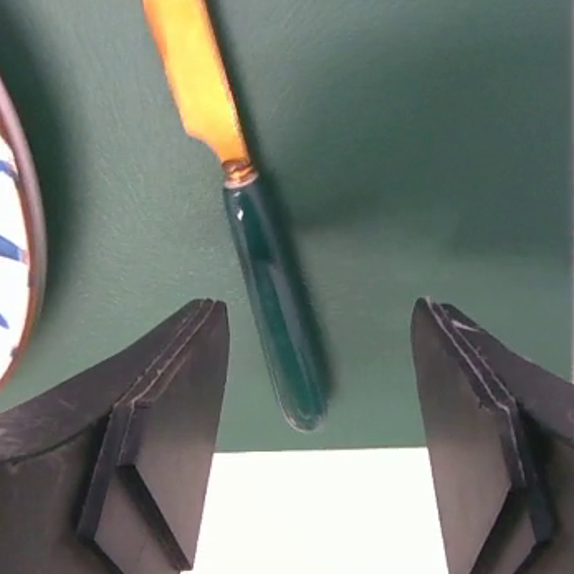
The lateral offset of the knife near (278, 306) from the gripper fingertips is 0.3 inches left.
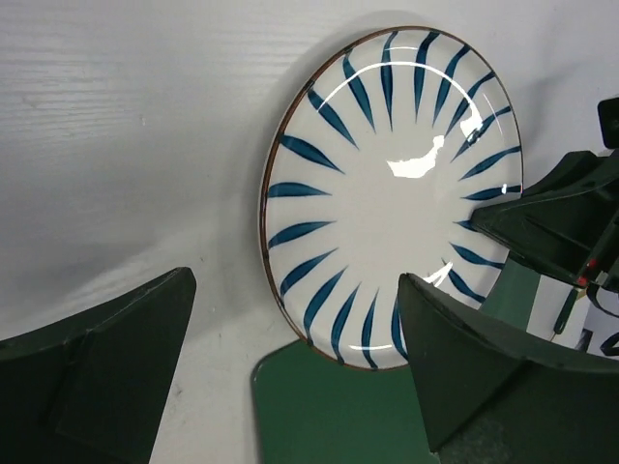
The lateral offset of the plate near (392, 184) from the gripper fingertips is 2.2 inches right.
